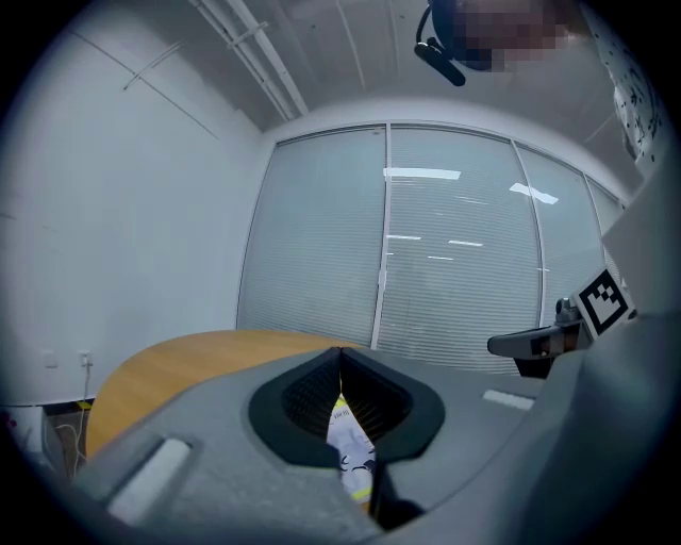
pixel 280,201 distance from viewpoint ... 1230 mm.
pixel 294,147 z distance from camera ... 1306 mm.
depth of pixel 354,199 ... 1050 mm.
